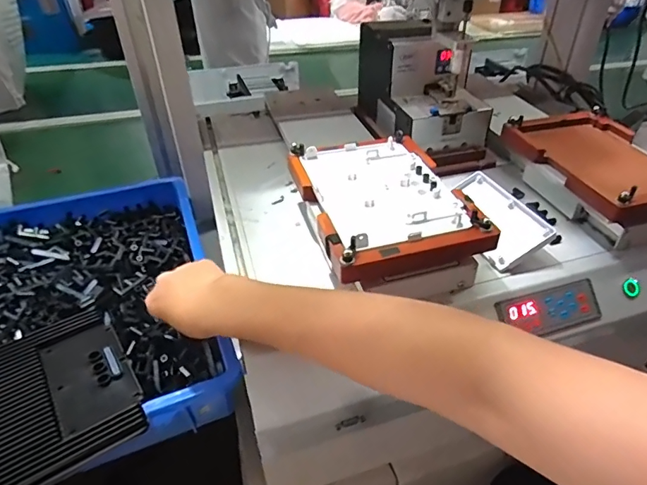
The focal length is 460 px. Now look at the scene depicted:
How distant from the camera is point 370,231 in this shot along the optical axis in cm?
42.4

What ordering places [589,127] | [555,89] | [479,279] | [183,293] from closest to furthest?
[183,293]
[479,279]
[589,127]
[555,89]

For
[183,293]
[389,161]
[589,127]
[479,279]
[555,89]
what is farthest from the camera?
[555,89]

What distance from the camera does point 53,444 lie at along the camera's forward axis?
1.329 feet

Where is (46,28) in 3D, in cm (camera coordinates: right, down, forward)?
(-86.0, -67.2, 151.3)

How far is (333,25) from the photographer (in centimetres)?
172.3

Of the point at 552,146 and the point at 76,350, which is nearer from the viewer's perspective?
the point at 76,350

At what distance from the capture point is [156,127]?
75.9cm

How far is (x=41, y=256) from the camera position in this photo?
62.1 centimetres

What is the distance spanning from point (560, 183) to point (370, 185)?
0.245 m

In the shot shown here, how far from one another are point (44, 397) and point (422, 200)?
1.339 feet

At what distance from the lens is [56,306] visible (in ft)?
1.811

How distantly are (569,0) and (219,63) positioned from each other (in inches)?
36.11

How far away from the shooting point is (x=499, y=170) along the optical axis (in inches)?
25.07

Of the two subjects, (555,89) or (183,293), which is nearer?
(183,293)

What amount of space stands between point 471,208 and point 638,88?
3.693 ft

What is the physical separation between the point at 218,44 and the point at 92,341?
1.004 m

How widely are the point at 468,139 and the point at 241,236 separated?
13.33 inches

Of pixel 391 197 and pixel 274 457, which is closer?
pixel 391 197

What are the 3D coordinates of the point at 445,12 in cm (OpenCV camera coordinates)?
(14.7, -27.6, 53.4)

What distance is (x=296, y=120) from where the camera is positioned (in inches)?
26.47

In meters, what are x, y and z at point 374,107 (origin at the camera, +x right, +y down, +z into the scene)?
(0.080, -0.209, 0.698)

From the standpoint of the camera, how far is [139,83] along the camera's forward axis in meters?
0.721
